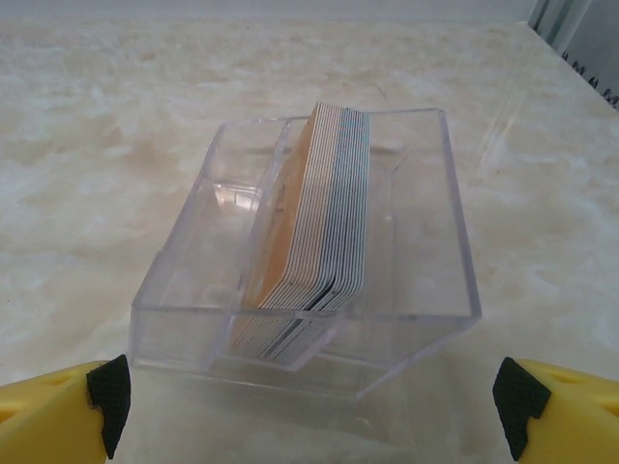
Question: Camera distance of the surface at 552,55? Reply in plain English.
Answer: The estimated depth of the surface at 552,55 from the camera is 0.35 m.

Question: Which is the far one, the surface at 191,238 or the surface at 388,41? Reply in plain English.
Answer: Of the surface at 191,238 and the surface at 388,41, the one farther from the camera is the surface at 388,41.

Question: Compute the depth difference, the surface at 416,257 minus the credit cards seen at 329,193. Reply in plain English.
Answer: The distance from the camera to the surface at 416,257 exceeds that to the credit cards seen at 329,193 by 0.07 m.

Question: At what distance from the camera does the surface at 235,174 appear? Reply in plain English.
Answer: The depth of the surface at 235,174 is 0.23 m.

